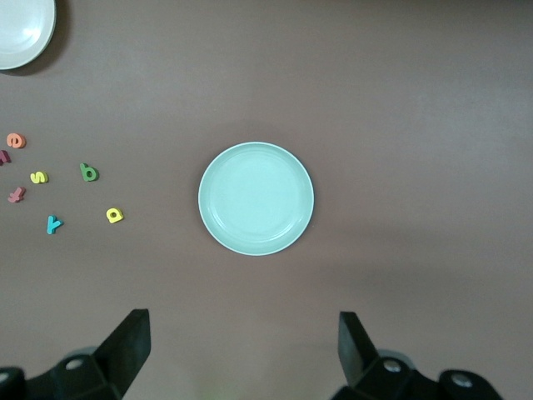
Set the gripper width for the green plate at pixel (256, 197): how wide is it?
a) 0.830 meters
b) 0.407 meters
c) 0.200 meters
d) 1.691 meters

c

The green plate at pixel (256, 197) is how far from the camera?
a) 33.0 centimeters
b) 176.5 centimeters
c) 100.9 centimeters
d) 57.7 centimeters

d

